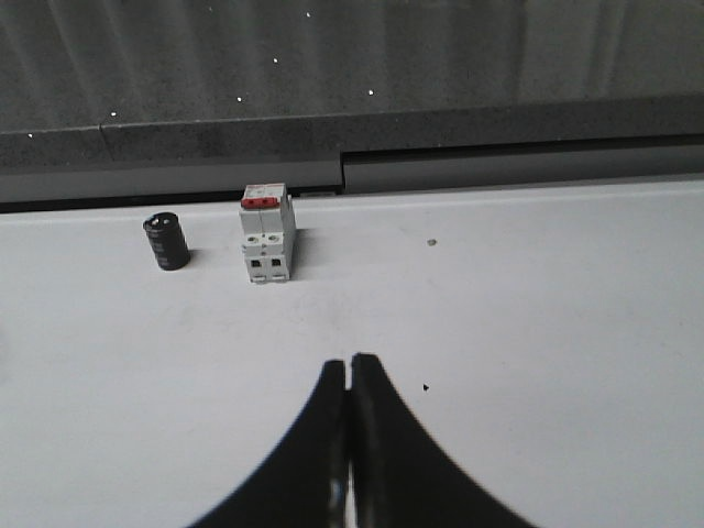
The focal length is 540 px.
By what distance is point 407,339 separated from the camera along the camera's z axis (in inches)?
16.37

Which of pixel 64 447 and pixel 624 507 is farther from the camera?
pixel 64 447

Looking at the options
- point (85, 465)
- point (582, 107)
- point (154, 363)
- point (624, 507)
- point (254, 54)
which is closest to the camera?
point (624, 507)

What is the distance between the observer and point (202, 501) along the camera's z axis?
0.33 m

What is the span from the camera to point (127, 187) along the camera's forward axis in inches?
23.22

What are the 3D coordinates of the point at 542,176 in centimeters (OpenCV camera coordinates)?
(20.6, -7.9, 57.8)

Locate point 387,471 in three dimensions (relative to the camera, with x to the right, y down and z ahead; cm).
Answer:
(0.5, 2.9, 7.2)

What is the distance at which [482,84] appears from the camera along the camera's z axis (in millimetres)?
546

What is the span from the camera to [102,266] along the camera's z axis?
1.684 ft

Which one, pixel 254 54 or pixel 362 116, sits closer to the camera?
pixel 362 116

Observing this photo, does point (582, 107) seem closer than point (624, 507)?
No

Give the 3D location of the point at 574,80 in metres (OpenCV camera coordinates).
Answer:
(0.222, -0.167, 0.535)

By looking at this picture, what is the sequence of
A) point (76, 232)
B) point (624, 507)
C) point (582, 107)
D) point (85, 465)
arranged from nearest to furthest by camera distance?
1. point (624, 507)
2. point (85, 465)
3. point (582, 107)
4. point (76, 232)

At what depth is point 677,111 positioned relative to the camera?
503mm

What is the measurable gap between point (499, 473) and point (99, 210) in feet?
1.58

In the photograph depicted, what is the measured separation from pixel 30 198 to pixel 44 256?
112 millimetres

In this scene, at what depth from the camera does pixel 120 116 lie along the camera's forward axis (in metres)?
0.54

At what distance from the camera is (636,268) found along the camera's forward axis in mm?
463

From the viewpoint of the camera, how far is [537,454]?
335 millimetres

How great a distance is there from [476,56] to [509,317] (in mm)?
321

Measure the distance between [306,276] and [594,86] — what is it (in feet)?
1.08

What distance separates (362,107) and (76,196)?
1.091 feet

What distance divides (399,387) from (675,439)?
0.17m
